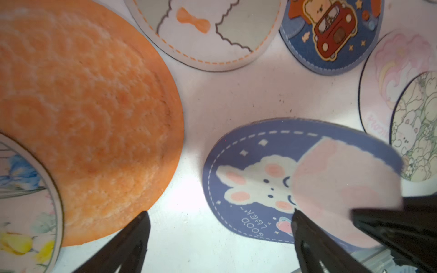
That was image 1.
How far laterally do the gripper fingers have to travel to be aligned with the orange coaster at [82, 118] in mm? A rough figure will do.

127 millimetres left

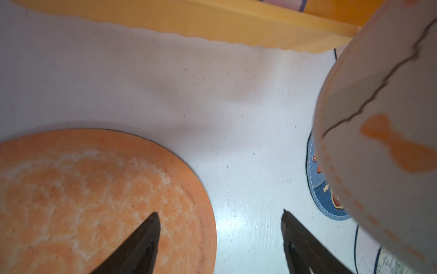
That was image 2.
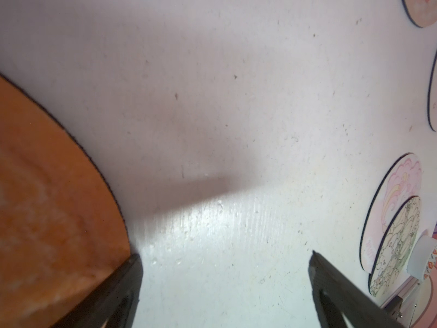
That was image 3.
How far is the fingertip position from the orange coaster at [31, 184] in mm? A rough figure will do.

87 millimetres

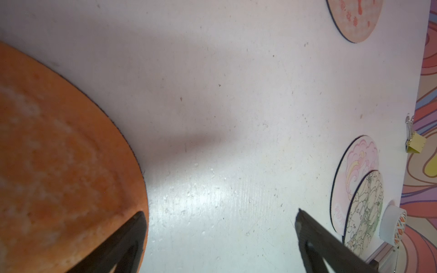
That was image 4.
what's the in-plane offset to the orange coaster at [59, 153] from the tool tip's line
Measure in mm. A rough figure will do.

89 millimetres left, 41 millimetres up

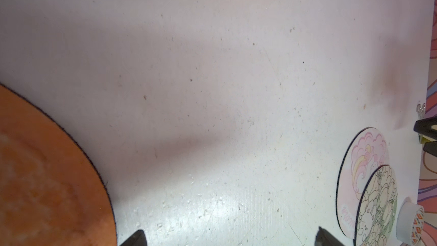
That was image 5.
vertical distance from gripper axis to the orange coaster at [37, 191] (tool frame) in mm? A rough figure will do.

26 millimetres up

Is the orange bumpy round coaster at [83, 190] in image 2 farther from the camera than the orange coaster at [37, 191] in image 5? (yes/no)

yes

